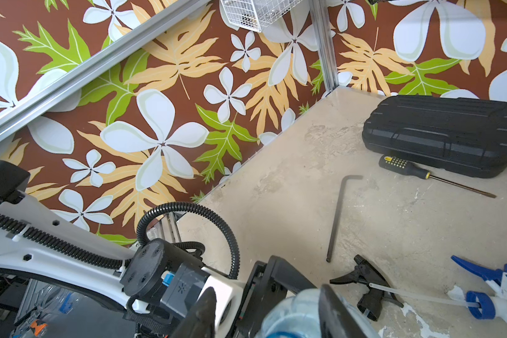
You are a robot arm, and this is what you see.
Prompt: Which side of the all-black trigger nozzle at pixel 372,293 do I nudge, right or left, so it ends up closer to the middle of the image? Return JSON.
Response: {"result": "right"}

Prompt: In a mirror-image copy of this picture, where would the all-black trigger nozzle at pixel 372,293 be relative to the white-and-blue plastic trigger nozzle at pixel 501,292: right or left? Return JSON.
Response: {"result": "right"}

Prompt: In an unaltered print of this photo, which half, right or left, should you tell a friend to check for the white-and-blue plastic trigger nozzle at pixel 501,292? Return JSON.
Response: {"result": "right"}

